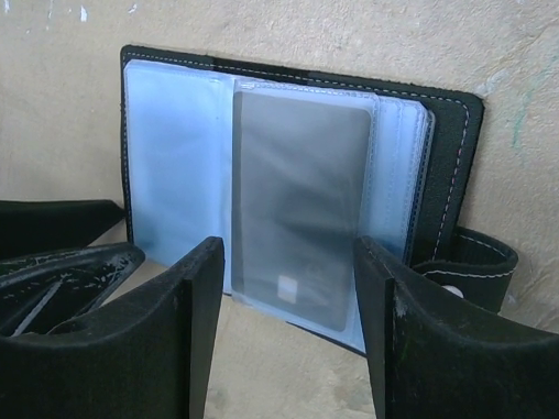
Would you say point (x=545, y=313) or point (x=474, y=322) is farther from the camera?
Point (x=545, y=313).
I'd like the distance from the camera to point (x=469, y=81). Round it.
Around 5 in.
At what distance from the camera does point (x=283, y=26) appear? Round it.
Around 6 in.
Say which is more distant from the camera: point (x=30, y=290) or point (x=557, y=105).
Point (x=30, y=290).
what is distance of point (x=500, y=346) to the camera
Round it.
Around 2 in.
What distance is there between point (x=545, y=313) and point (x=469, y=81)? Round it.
Around 3 in.
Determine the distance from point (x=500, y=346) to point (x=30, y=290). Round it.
Around 7 in.
